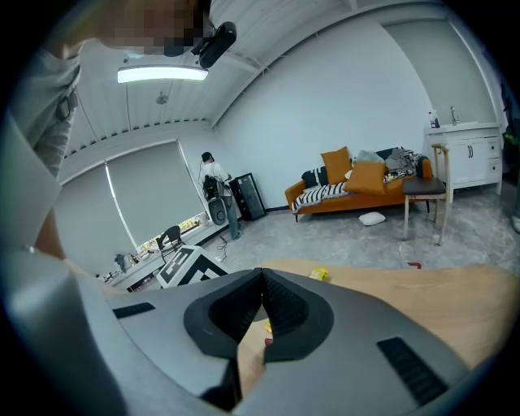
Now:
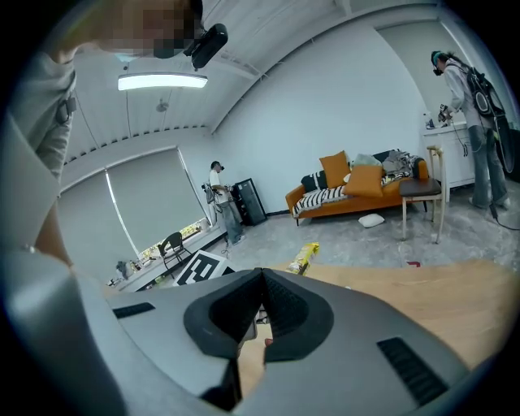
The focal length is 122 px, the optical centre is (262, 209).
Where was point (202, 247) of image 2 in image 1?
[200, 241]
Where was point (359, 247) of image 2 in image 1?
[358, 245]
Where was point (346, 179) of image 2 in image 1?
[347, 176]
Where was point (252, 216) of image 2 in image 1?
[251, 211]
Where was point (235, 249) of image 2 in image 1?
[232, 244]
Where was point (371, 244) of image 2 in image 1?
[371, 243]
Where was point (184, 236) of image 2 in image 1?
[182, 230]
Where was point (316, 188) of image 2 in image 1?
[317, 184]
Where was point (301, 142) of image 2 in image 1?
[303, 137]
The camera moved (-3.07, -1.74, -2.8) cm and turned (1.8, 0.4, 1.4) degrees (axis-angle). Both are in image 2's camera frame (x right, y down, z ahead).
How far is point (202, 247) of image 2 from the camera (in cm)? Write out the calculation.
Match in image 1: (200, 241)
Lens distortion: too large to triangulate
Depth by eye: about 254.4 cm
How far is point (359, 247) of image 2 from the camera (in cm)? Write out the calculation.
Match in image 1: (358, 245)
Lens distortion: too large to triangulate
Depth by eye: about 90.5 cm
